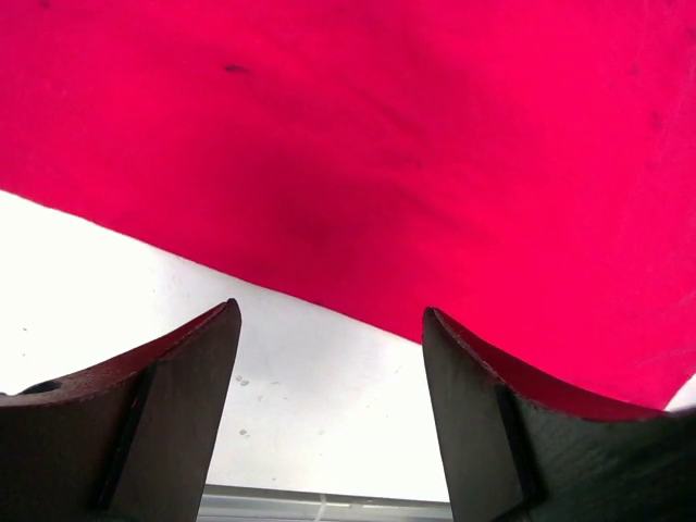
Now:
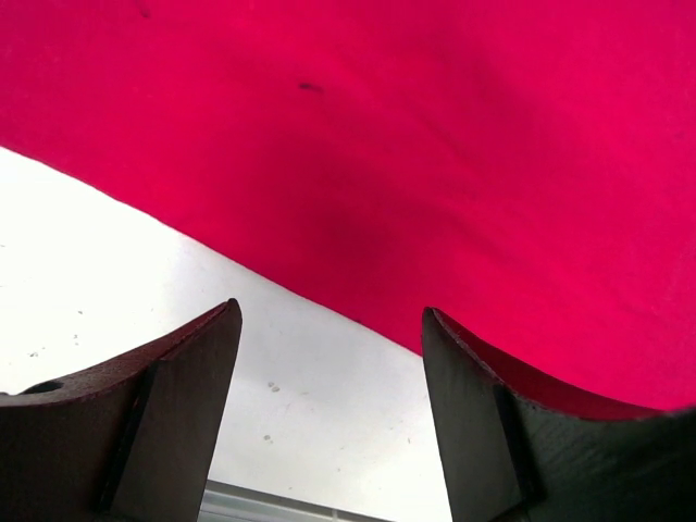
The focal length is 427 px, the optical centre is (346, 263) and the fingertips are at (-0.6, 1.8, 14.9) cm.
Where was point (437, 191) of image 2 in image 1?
[382, 166]
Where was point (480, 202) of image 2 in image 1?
[425, 172]
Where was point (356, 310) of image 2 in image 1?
[318, 295]
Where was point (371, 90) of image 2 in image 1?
[300, 68]
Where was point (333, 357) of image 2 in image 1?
[301, 343]
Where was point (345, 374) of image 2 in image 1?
[315, 359]
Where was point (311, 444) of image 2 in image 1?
[289, 433]
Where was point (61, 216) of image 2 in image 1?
out of view
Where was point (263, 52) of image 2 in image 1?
[183, 38]
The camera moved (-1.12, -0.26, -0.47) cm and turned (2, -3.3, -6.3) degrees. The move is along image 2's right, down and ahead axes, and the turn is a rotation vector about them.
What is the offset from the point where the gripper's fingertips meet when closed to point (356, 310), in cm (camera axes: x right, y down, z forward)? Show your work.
In image 1: (318, 295)
Lens distortion: small
Corrected for the turn = (318, 295) rotated by (-2, 3.3, 6.3) degrees = (338, 308)
Parallax in x = 338 - 356 = -18 px
Pixels from centre = 338 - 346 = -8 px
Depth = (focal length * move right - pixels from centre * move ahead) / parallax = (427 * (-1.12) - (-8) * (-0.47)) / (-18) = (-478.24 - 3.76) / (-18) = -482 / (-18) = 26.8 cm
Right of the camera = (x - centre x) * depth / focal length = (356 - 346) * 26.8 / 427 = 0.6 cm
Down from the camera = (y - centre y) * depth / focal length = (310 - 263) * 26.8 / 427 = 2.9 cm
From the fingertips = (right, down, depth) - fingertips = (0.6, 2.9, 26.8) - (-0.6, 1.8, 14.9) = (1.2, 1.1, 11.9) cm
If I closed now, would that point be between the fingertips? no
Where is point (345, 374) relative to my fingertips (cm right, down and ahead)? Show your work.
In image 1: (315, 359)
Lens distortion: small
Corrected for the turn = (315, 359) rotated by (-2, 3.3, 6.3) degrees = (328, 372)
Parallax in x = 328 - 345 = -17 px
Pixels from centre = 328 - 346 = -18 px
Depth = (focal length * move right - pixels from centre * move ahead) / parallax = (427 * (-1.12) - (-18) * (-0.47)) / (-17) = (-478.24 - 8.46) / (-17) = -486.7 / (-17) = 28.6 cm
Right of the camera = (x - centre x) * depth / focal length = (345 - 346) * 28.6 / 427 = -0.1 cm
Down from the camera = (y - centre y) * depth / focal length = (374 - 263) * 28.6 / 427 = 7.4 cm
From the fingertips = (right, down, depth) - fingertips = (-0.1, 7.4, 28.6) - (-0.6, 1.8, 14.9) = (0.5, 5.6, 13.7) cm
If I closed now, would that point be between the fingertips? no
